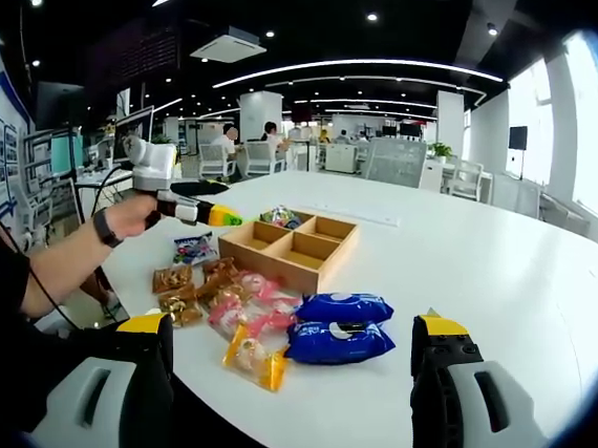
Prompt: What distance is point (347, 325) from the camera at in meters?
Response: 0.21

Prompt: What is the range offset of point (472, 175) behind the blue Oreo packs near (339, 325) in meters?
Response: 2.14

Prompt: How far is point (337, 141) from where the picture was taken in meters?
Response: 5.27

Prompt: Where along the depth axis is point (320, 362), counting from the camera in meters?
Response: 0.21

Prompt: Say the depth of point (426, 70). (in meters)
Response: 3.29

Prompt: Identify whichever of point (409, 105) and point (410, 306) lies farther from the camera.
Response: point (409, 105)

